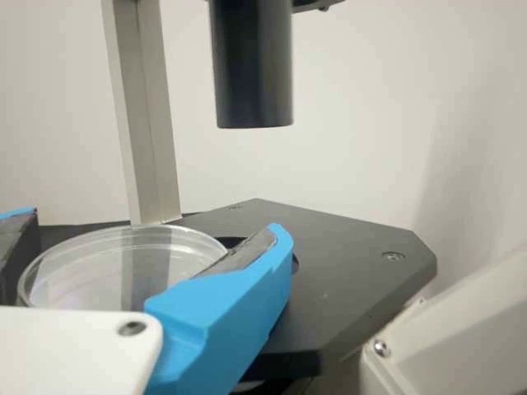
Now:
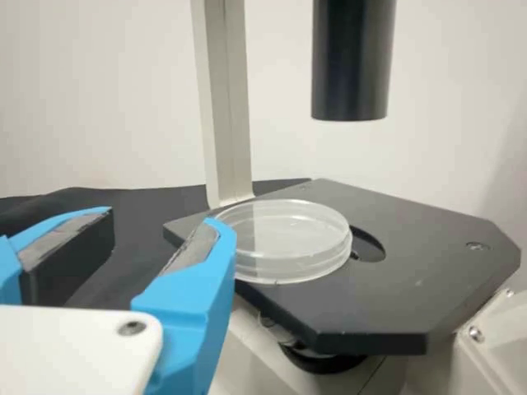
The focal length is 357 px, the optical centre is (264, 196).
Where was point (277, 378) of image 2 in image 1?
out of view
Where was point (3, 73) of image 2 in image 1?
out of view
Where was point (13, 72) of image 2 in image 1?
out of view
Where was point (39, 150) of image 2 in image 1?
out of view
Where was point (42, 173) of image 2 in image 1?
out of view
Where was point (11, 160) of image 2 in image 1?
out of view
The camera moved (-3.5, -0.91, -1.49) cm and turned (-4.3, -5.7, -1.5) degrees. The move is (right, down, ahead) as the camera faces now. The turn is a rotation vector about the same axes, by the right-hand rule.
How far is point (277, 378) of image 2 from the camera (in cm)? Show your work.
Same point in image 1: out of view, so can't triangulate
Depth by eye ≈ 25.7 cm
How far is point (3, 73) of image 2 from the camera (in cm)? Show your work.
Same point in image 1: out of view, so can't triangulate
Depth by eye ≈ 98.6 cm
